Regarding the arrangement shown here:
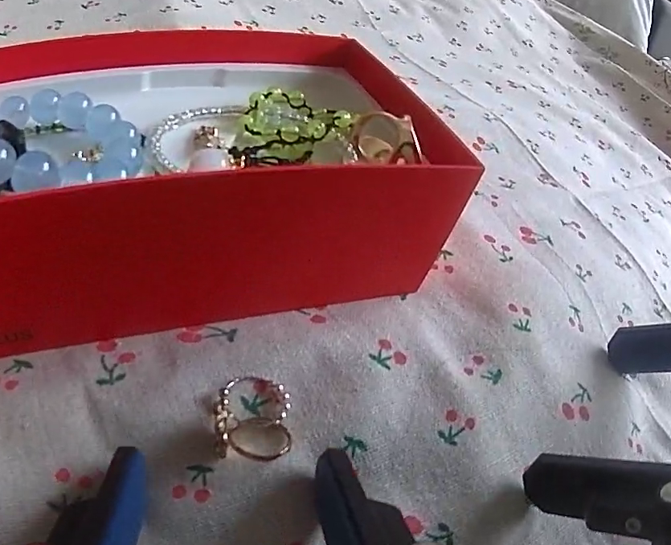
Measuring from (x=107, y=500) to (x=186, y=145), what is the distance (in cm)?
10.6

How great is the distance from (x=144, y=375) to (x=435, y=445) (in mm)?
83

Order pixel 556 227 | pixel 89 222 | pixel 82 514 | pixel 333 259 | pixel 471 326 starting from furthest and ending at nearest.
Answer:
pixel 556 227 > pixel 471 326 > pixel 333 259 > pixel 89 222 > pixel 82 514

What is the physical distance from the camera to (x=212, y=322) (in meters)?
0.14

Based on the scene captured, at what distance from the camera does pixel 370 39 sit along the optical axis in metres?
0.36

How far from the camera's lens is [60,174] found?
0.10m

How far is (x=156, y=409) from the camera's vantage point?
118mm

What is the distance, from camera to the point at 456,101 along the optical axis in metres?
0.30

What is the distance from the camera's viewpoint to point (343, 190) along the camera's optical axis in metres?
0.12

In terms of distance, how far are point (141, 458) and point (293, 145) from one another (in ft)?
0.34

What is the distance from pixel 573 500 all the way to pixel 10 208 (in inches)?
5.93

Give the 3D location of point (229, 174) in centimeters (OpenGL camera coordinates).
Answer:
(-2.3, 2.2, -10.6)

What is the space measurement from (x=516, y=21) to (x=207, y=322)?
50.3cm

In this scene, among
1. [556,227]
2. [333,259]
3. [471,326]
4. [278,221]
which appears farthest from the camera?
[556,227]

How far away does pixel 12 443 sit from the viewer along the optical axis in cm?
9.7

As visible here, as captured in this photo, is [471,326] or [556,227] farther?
[556,227]

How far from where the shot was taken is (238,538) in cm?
10.0

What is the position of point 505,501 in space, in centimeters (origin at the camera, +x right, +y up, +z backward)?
(5.1, -6.1, -12.3)

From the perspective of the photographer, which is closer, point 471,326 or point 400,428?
point 400,428

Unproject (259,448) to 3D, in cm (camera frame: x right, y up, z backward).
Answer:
(-1.8, -4.4, -11.7)

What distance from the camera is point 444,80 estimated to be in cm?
33.3

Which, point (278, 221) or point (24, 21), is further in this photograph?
point (24, 21)
